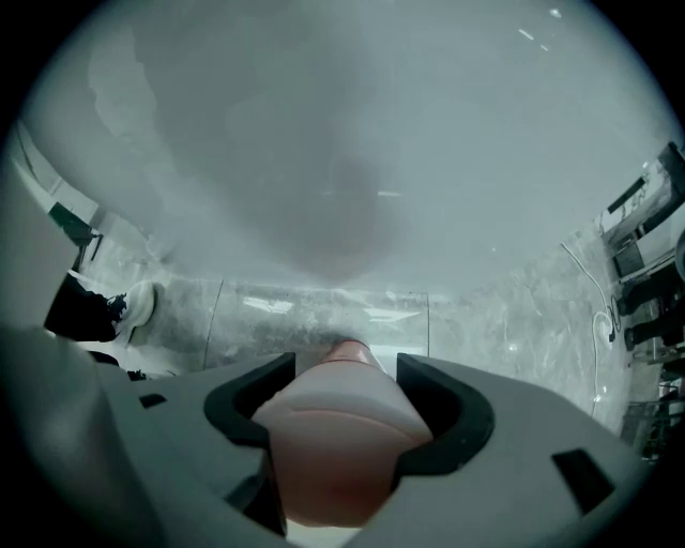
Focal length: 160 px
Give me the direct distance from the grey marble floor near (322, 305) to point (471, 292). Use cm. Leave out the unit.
28.0
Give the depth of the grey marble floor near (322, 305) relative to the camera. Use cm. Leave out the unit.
26.9
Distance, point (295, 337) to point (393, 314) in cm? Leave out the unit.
16.5
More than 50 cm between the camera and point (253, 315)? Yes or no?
No
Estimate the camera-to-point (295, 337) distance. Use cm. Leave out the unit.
25.1
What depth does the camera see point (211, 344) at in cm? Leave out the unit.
24.7
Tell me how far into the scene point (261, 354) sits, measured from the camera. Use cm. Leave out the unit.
24.1
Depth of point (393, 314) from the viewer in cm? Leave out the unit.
26.0
